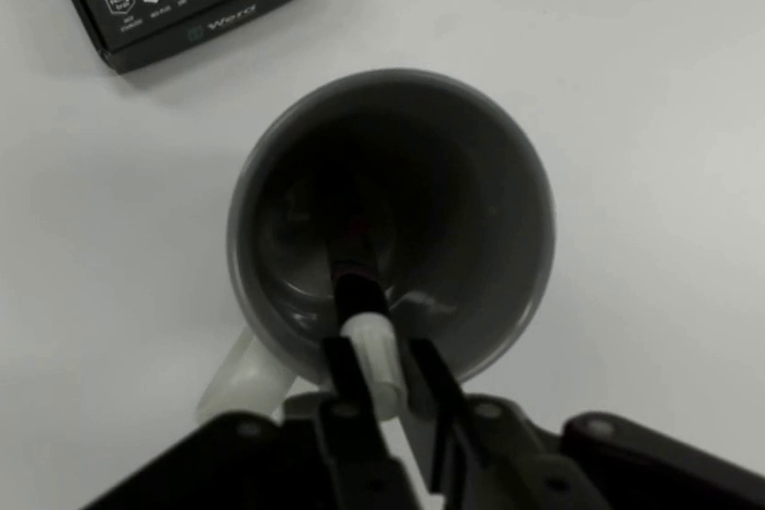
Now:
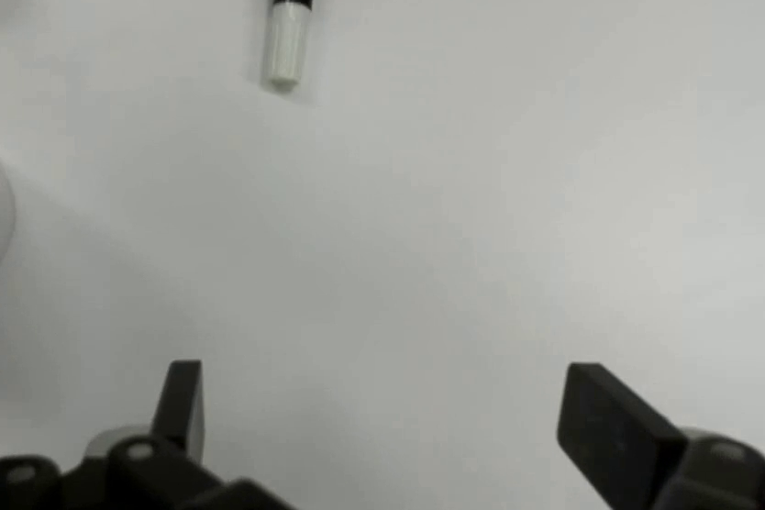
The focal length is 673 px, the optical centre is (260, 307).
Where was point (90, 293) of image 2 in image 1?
hidden
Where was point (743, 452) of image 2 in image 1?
on the gripper
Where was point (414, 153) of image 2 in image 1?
[728, 91]
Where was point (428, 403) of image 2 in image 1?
[759, 325]
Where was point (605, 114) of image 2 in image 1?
out of view
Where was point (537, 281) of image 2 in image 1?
out of view
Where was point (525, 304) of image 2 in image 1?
out of view
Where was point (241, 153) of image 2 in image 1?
[568, 116]
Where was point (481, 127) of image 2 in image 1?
out of view
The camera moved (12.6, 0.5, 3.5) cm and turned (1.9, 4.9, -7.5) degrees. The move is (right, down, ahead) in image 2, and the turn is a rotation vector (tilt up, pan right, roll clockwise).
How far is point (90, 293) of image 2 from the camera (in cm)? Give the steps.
In image 1: hidden, so can't triangulate
Depth ~ 27.2 cm
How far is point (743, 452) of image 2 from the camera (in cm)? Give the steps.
In image 1: it moves with the camera, so can't triangulate
Depth ~ 11.3 cm
